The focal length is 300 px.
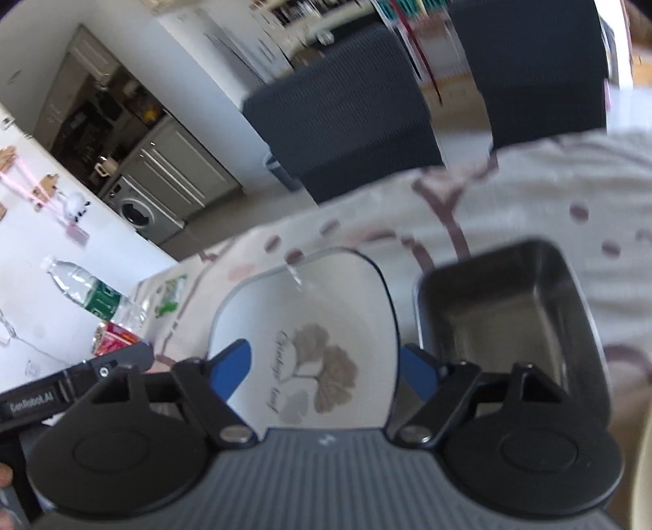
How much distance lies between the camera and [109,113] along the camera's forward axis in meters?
2.114

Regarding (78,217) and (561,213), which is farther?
(78,217)

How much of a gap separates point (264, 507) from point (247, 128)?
214.3 centimetres

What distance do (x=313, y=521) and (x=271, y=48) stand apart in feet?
8.091

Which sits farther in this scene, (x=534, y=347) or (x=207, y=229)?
(x=207, y=229)

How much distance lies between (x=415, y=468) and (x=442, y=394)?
29 mm

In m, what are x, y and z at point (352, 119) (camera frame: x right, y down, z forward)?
(0.064, -0.379, 0.657)

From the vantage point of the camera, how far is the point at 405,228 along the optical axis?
0.988 feet

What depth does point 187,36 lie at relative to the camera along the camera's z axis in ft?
4.244

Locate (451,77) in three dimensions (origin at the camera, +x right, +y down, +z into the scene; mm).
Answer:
(722, -1146, 1356)

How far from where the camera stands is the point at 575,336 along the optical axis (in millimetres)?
153

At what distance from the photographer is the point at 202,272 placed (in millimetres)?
470

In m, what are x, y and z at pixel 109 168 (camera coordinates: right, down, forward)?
(-1.952, -0.983, 2.091)

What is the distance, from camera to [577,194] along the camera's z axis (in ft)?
0.687

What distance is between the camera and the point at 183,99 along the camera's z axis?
1635mm

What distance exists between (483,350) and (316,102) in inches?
25.21

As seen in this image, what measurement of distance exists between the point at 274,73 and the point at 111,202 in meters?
1.939

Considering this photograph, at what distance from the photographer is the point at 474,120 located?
54.41 inches

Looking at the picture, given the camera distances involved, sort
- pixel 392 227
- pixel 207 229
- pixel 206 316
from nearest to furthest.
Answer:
pixel 392 227
pixel 206 316
pixel 207 229

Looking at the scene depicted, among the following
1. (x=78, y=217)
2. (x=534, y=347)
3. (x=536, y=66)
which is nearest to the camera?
(x=534, y=347)

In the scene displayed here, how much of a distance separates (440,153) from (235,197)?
6.497ft

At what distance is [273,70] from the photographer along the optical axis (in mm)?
1898
